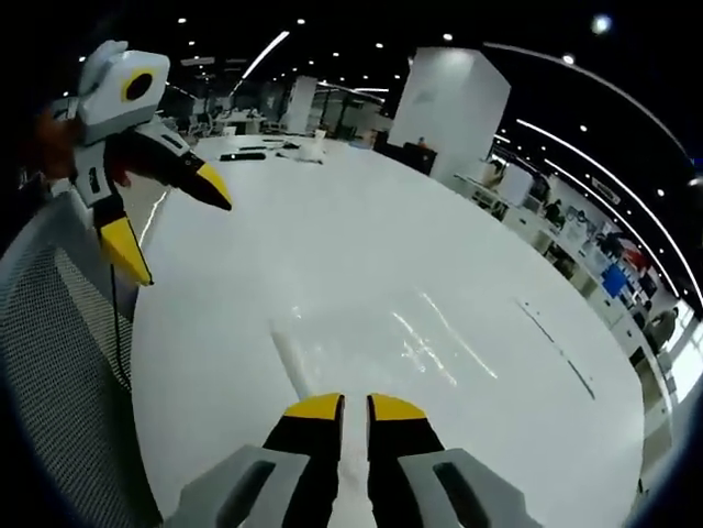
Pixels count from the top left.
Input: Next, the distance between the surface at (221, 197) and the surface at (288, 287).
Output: 0.135 meters.
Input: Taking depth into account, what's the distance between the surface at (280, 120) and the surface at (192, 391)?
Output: 6.387 meters.
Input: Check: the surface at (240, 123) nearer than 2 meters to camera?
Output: No.
